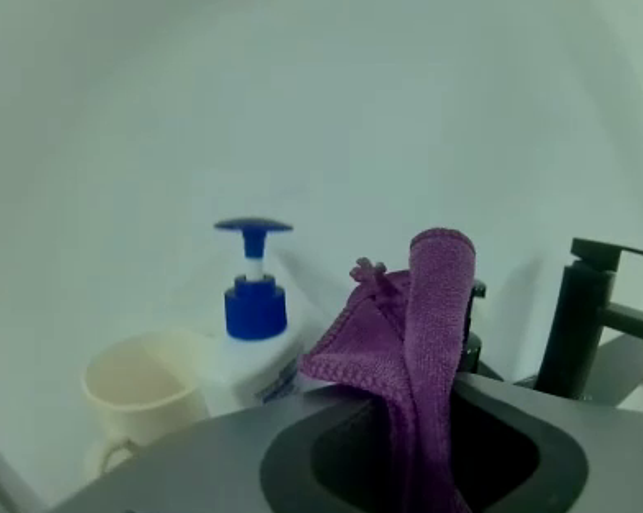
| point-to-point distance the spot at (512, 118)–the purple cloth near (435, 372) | 24.2 centimeters |
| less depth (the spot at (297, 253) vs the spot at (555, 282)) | the spot at (297, 253) |
